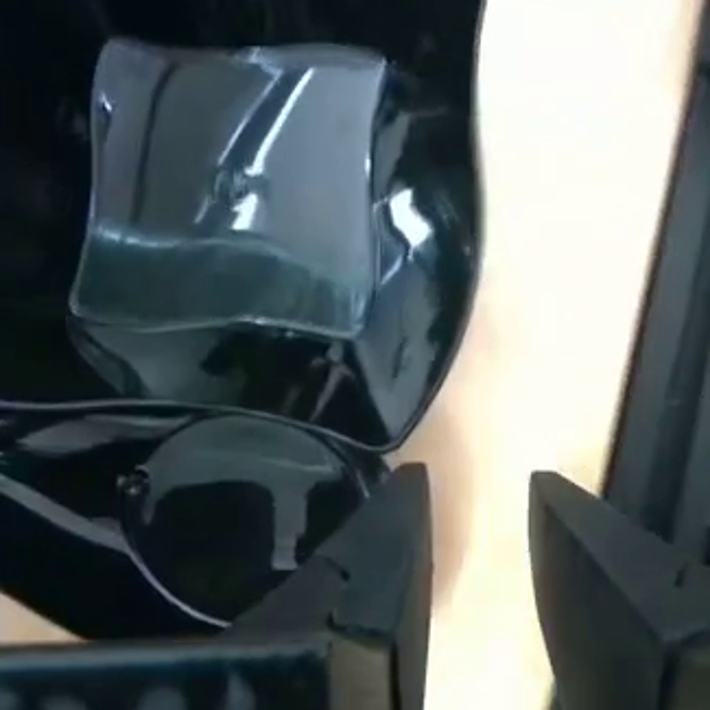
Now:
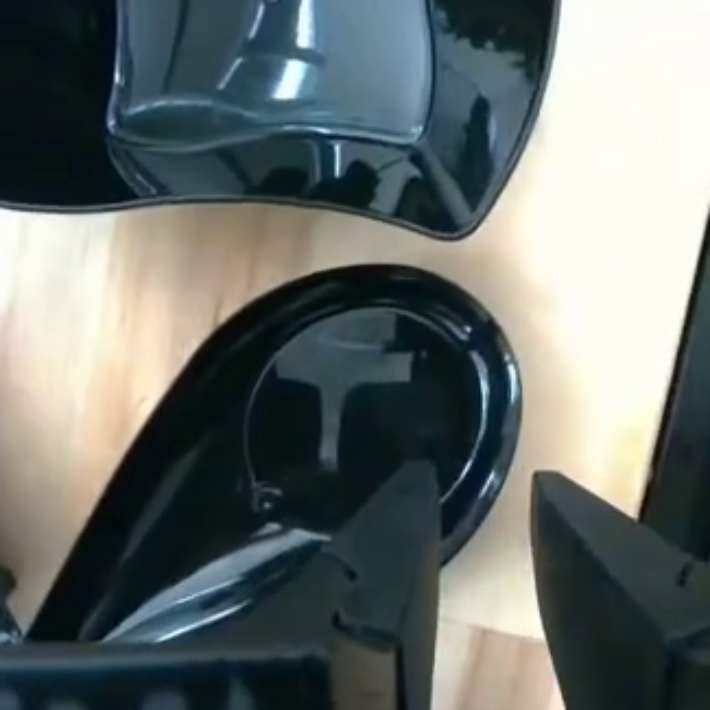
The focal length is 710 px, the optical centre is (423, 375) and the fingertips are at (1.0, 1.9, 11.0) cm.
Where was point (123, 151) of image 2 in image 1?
[82, 334]
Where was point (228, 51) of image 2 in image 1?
[186, 237]
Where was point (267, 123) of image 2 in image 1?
[222, 312]
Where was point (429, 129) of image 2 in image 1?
[368, 329]
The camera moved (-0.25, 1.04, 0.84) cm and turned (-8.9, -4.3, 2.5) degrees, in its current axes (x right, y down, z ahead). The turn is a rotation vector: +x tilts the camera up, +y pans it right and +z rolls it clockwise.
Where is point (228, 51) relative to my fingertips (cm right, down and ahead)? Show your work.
Same point in image 1: (186, 237)
Lens distortion: small
With the camera's turn undone = (186, 237) rotated by (8.9, 4.3, -2.5) degrees = (227, 132)
Disparity in y = 132 − 51 = 81 px
Pixels from centre = 132 − 375 = -243 px
Depth = (focal length × move down − pixels from centre × move ahead) ÷ disparity = (710 × 1.04 − (-243) × 0.84) ÷ 81 = (738.4 − (-204.12)) ÷ 81 = 942.52 ÷ 81 = 11.6 cm
Right of the camera = (x − centre x) × depth ÷ focal length = (228 − 423) × 11.6 ÷ 710 = -3.2 cm
Down from the camera = (y − centre y) × depth ÷ focal length = (51 − 375) × 11.6 ÷ 710 = -5.3 cm
Offset = (right, down, depth) − fingertips = (-3.2, -5.3, 11.6) − (1.0, 1.9, 11.0) = (-4.2, -7.2, 0.6) cm
If I closed now, would that point be between the fingertips? no
